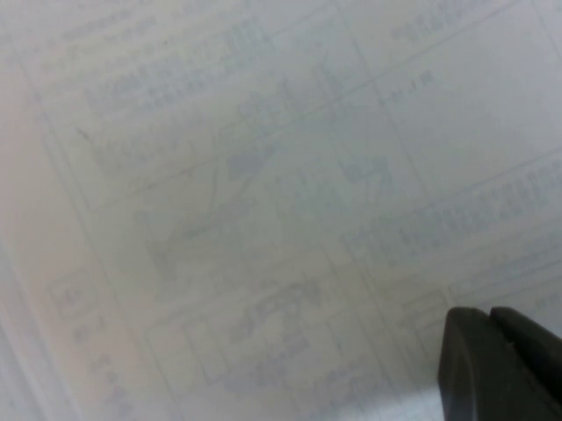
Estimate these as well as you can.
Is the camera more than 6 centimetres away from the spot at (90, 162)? Yes.
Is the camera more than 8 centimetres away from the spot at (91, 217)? Yes.
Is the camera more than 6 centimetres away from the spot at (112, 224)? Yes.
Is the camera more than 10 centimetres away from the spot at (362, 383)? Yes.
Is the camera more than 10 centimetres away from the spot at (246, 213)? Yes.
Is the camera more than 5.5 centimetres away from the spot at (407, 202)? Yes.
